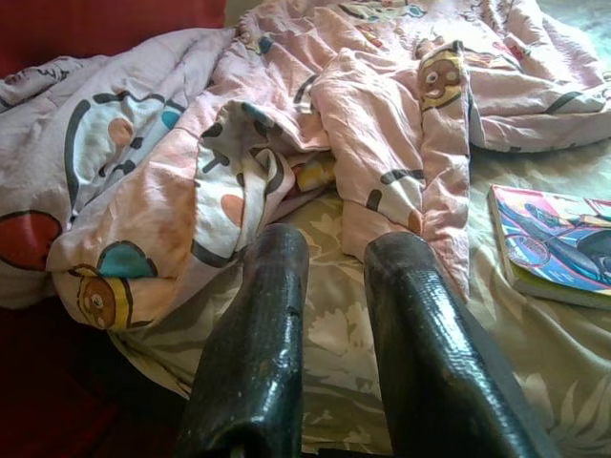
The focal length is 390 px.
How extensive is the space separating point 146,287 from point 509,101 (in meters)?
0.46

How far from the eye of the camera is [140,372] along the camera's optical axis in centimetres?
48.2

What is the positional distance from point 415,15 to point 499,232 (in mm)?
701

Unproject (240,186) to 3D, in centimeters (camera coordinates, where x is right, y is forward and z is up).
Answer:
(-6.2, 36.1, 4.1)

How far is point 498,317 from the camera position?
323 mm

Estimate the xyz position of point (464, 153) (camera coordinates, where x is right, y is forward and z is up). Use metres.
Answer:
(0.160, 0.383, 0.077)

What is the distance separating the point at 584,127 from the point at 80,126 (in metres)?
0.60

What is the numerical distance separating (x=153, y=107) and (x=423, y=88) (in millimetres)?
311

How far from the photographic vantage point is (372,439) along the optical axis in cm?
41.2

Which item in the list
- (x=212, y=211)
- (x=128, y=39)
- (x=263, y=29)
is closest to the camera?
(x=212, y=211)

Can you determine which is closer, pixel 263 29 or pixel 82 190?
pixel 82 190

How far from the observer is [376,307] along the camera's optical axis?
8.4 cm

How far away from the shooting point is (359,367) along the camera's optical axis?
1.095 ft

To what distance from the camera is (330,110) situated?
1.309 feet

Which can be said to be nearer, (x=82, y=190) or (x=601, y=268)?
(x=601, y=268)

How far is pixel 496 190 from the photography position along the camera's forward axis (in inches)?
16.83

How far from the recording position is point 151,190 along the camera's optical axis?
363 mm

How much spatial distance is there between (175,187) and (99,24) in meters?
0.31

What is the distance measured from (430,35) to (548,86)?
37.0cm

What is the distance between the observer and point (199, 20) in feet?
2.28

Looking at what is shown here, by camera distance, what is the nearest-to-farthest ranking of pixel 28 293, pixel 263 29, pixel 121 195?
1. pixel 121 195
2. pixel 28 293
3. pixel 263 29

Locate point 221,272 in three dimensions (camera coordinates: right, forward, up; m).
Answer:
(-0.078, 0.355, -0.040)

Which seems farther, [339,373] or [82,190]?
[82,190]
